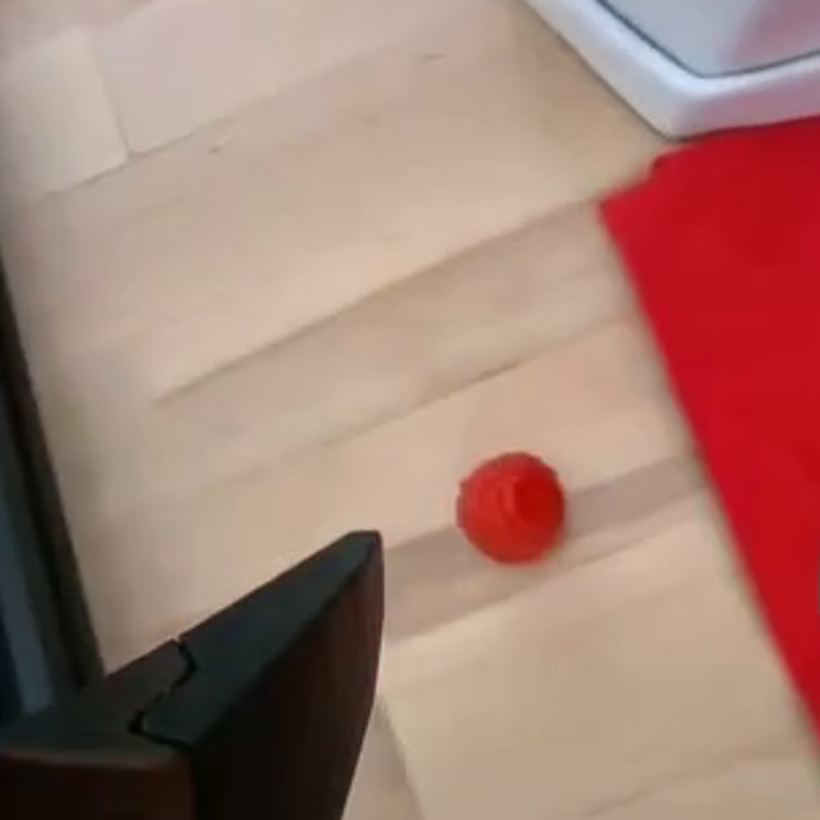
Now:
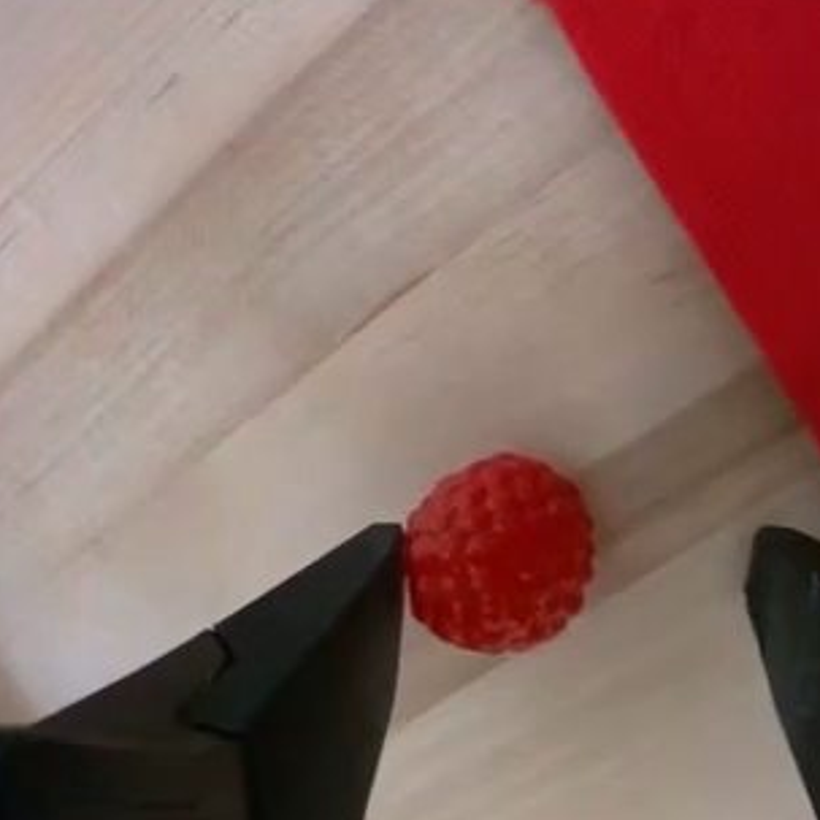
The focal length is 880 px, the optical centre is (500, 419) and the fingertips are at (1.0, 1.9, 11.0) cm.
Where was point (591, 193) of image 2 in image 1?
[619, 342]
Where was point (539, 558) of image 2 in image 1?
[546, 522]
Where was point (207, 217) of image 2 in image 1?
[392, 308]
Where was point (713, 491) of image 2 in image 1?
[649, 517]
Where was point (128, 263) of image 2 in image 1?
[335, 322]
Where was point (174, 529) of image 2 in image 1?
[309, 474]
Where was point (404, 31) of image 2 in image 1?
[541, 240]
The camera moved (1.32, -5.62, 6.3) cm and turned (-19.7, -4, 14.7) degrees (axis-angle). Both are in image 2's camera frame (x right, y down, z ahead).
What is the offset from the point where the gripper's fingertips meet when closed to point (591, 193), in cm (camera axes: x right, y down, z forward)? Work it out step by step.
Same point in image 1: (619, 342)
Lens distortion: small
Corrected for the turn = (619, 342) rotated by (19.7, 4, -14.7) degrees = (630, -26)
Shift in y = -26 - 193 = -219 px
Pixels from centre = -26 - 419 = -445 px
Depth = (focal length * move down - pixels from centre * move ahead) / shift = (880 * (-5.62) - (-445) * 6.3) / (-219) = (-4945.6 - (-2803.5)) / (-219) = -2142.1 / (-219) = 9.8 cm
Right of the camera = (x - centre x) * depth / focal length = (591 - 500) * 9.8 / 880 = 1.0 cm
Down from the camera = (y - centre y) * depth / focal length = (193 - 419) * 9.8 / 880 = -2.5 cm
Offset = (right, down, depth) - fingertips = (1.0, -2.5, 9.8) - (1.0, 1.9, 11.0) = (0.0, -4.4, -1.2) cm
Would the fingertips close on that exact spot? no
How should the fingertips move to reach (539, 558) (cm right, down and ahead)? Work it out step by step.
Same point in image 1: (546, 522)
Lens distortion: small
Corrected for the turn = (546, 522) rotated by (19.7, 4, -14.7) degrees = (595, 195)
Shift in y = 195 - 558 = -363 px
Pixels from centre = 195 - 419 = -224 px
Depth = (focal length * move down - pixels from centre * move ahead) / shift = (880 * (-5.62) - (-224) * 6.3) / (-363) = (-4945.6 - (-1411.2)) / (-363) = -3534.4 / (-363) = 9.7 cm
Right of the camera = (x - centre x) * depth / focal length = (539 - 500) * 9.7 / 880 = 0.4 cm
Down from the camera = (y - centre y) * depth / focal length = (558 - 419) * 9.7 / 880 = 1.5 cm
Offset = (right, down, depth) - fingertips = (0.4, 1.5, 9.7) - (1.0, 1.9, 11.0) = (-0.6, -0.4, -1.3) cm
Would the fingertips close on that exact spot? yes
